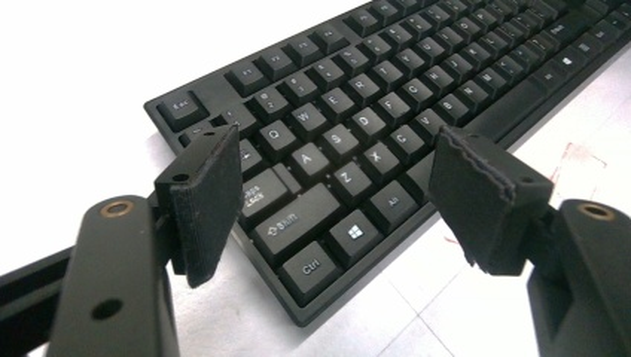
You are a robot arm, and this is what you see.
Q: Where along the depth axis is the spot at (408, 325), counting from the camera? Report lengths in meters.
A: Somewhere near 0.138 meters.
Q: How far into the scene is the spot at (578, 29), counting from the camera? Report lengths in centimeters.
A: It's about 22.3 centimeters away.
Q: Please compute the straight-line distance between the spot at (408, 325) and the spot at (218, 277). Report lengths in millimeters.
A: 84 millimeters
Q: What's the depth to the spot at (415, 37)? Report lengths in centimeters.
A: The camera is 20.0 centimeters from the spot at (415, 37).
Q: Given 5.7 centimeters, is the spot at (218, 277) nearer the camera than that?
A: No
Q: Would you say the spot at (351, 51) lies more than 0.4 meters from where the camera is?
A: No
